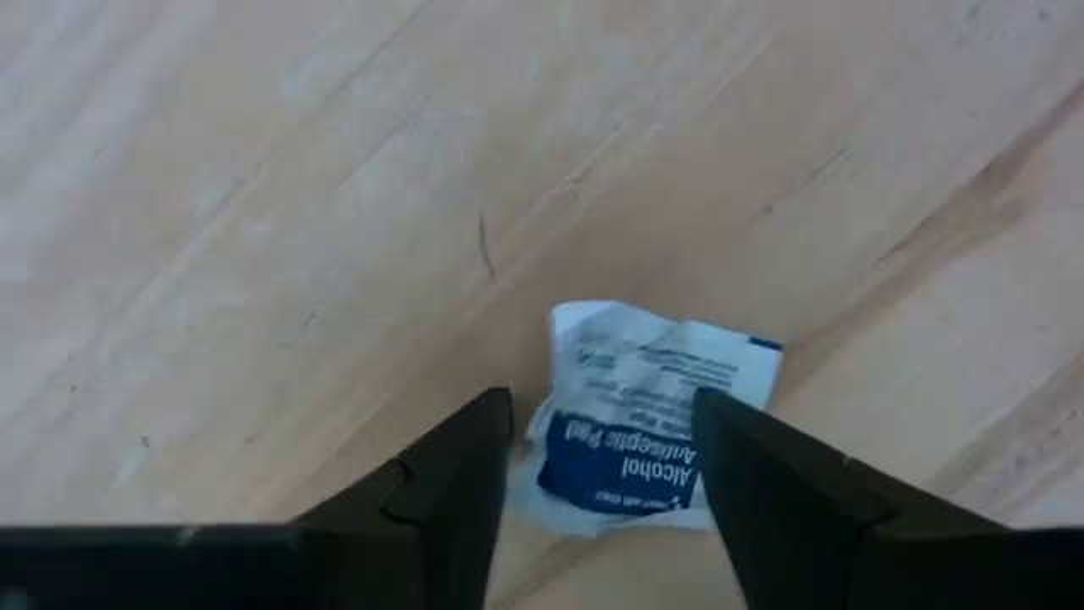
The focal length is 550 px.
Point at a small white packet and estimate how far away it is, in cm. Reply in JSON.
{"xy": [607, 475], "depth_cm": 10.5}
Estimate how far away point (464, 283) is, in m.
0.10
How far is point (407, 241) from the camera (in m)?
0.10
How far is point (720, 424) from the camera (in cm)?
9.1
